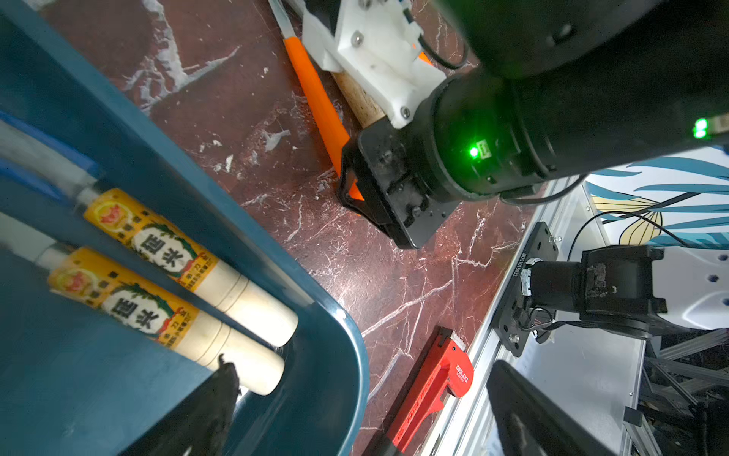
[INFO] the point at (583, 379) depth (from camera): 46.2cm
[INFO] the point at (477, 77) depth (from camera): 10.4cm
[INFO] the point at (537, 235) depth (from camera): 40.1cm
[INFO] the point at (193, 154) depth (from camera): 17.2cm
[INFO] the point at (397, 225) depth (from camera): 13.7cm
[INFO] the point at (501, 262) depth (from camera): 35.9cm
